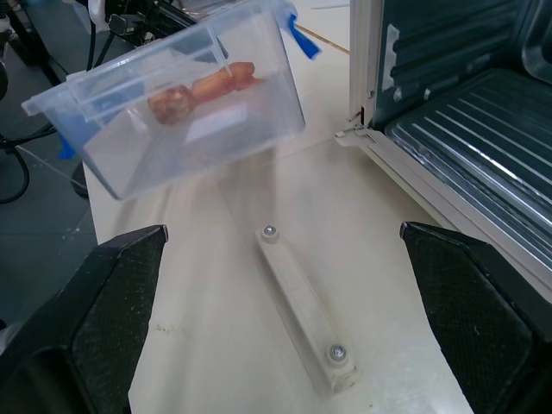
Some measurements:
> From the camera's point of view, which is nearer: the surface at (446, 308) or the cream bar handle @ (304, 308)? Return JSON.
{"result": "surface at (446, 308)"}
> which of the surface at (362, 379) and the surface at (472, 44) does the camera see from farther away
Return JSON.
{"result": "surface at (472, 44)"}
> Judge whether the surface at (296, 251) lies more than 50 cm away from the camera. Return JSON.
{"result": false}
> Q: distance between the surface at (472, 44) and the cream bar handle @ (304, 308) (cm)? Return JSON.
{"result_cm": 27.3}
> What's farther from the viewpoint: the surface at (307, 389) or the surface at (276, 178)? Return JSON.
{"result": "surface at (276, 178)"}
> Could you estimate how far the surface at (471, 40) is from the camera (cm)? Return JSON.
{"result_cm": 29.8}
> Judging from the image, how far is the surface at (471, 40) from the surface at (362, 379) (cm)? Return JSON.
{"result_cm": 29.3}
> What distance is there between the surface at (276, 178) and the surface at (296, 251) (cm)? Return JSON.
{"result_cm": 9.2}
